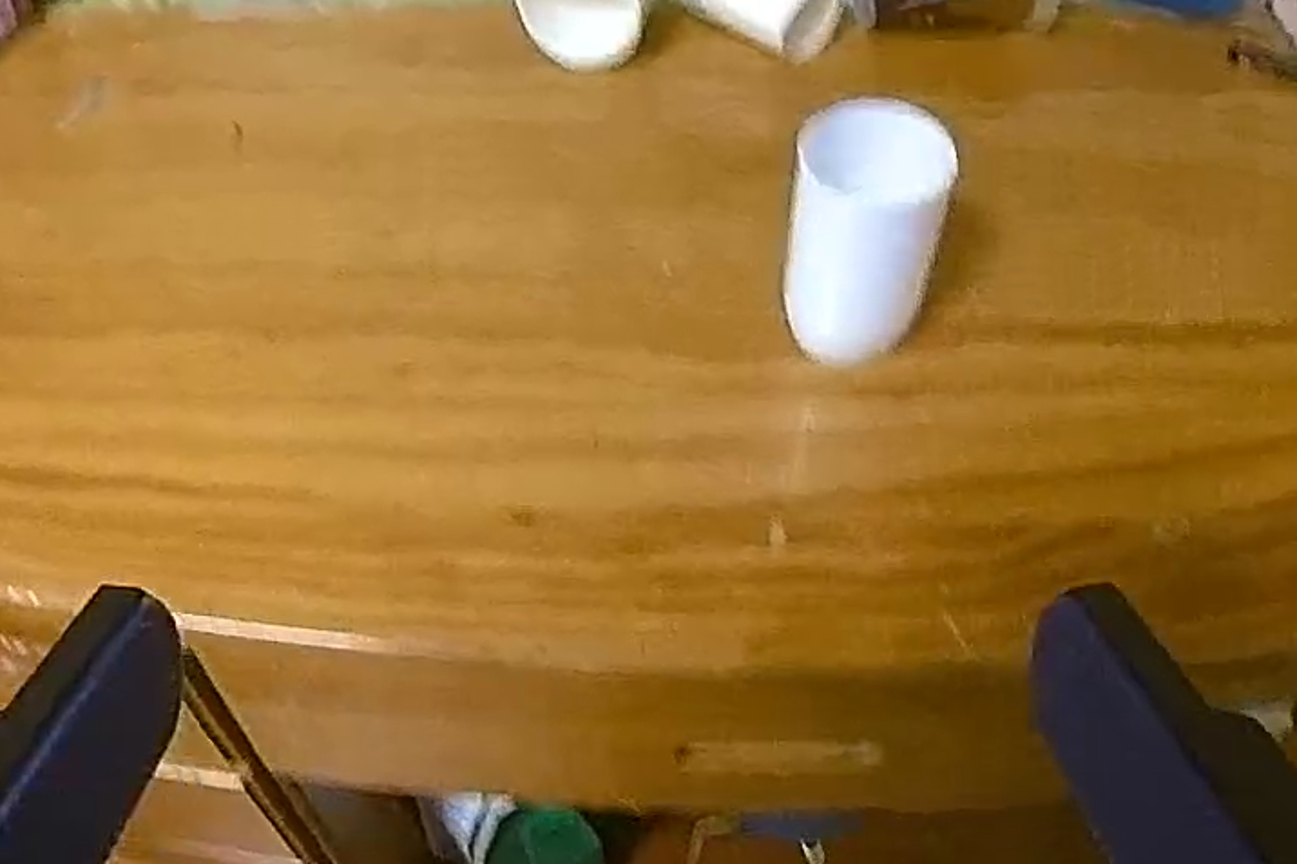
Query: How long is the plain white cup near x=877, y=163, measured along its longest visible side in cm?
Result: about 10.4cm
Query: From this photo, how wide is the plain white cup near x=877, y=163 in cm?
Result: about 5.6cm
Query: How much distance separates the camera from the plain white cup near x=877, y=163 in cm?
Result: about 42.1cm
